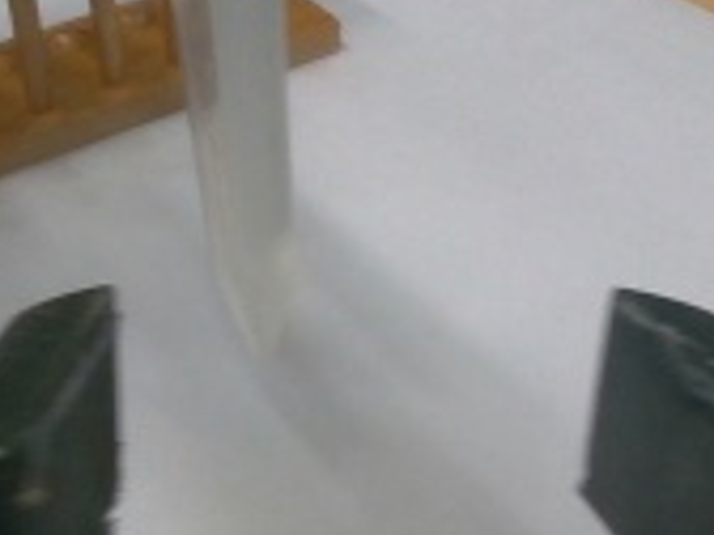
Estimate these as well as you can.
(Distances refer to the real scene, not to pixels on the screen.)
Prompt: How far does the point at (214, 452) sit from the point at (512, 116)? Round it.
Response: approx. 20cm

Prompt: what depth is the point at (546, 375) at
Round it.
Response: approx. 28cm

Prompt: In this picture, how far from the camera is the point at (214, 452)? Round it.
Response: approx. 25cm

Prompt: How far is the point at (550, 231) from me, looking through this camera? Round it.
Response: approx. 33cm

